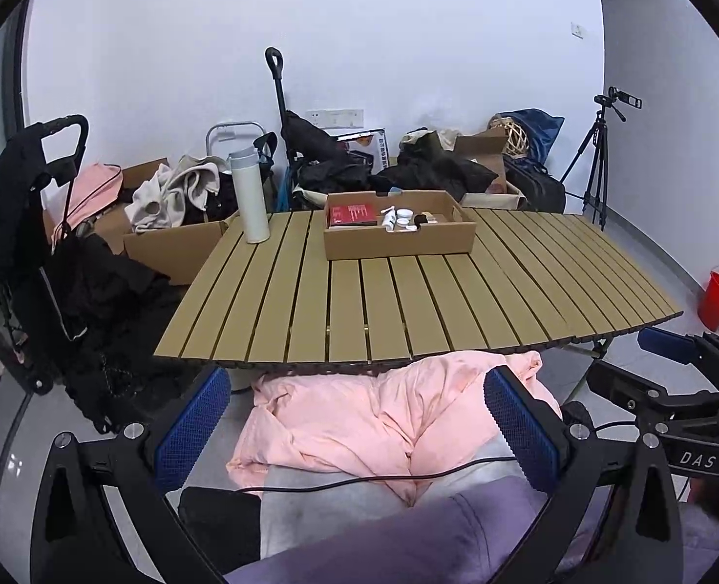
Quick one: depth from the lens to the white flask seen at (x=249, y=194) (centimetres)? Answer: Its depth is about 60.5 centimetres.
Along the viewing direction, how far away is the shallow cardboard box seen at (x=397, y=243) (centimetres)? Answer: The shallow cardboard box seen at (x=397, y=243) sits about 59.1 centimetres away.
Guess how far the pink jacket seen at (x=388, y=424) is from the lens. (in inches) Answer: It's roughly 12.4 inches from the lens.
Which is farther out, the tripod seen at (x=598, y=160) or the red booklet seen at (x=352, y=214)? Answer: The tripod.
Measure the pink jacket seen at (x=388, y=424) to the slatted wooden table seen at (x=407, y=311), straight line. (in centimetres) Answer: 20.7 centimetres
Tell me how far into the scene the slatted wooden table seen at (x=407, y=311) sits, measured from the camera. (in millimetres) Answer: Somewhere near 479 millimetres.
